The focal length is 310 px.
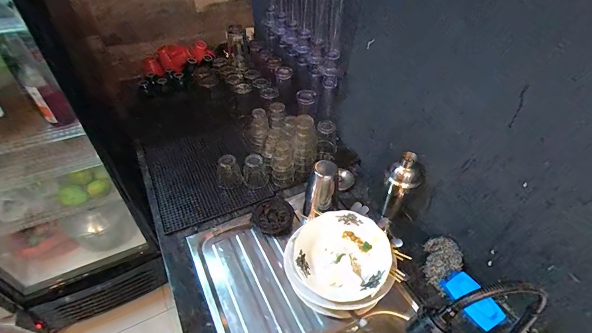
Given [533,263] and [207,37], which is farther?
[207,37]

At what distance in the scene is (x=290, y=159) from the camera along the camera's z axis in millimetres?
832

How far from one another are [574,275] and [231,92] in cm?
95.1

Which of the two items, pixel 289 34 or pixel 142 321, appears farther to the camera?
pixel 142 321

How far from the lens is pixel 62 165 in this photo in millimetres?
952

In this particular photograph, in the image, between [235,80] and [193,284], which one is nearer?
[193,284]

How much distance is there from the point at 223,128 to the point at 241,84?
19.8cm

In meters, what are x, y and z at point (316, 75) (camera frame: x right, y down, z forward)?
(0.063, -0.286, 0.967)

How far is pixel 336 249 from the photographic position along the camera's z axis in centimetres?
63.1

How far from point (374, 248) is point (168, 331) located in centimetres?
125.3

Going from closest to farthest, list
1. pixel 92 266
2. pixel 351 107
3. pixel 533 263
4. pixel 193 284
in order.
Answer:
pixel 533 263
pixel 193 284
pixel 351 107
pixel 92 266

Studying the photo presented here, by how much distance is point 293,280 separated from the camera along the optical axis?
1.947 ft

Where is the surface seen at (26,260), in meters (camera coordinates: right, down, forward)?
(-1.004, 0.352, 1.149)

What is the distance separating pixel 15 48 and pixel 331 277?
1.002 metres

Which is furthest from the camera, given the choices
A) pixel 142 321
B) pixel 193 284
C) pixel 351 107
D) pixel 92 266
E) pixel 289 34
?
pixel 142 321

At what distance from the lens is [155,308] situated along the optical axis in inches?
57.73

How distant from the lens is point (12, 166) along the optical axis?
90.2 cm

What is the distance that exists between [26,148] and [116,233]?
0.506m

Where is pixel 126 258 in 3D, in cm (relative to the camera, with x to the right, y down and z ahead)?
(-70.4, 38.5, 128.5)

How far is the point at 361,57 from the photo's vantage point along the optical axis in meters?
0.831

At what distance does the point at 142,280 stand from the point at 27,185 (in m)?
0.610

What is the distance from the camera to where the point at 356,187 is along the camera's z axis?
0.892m

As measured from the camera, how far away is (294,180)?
88.4 cm
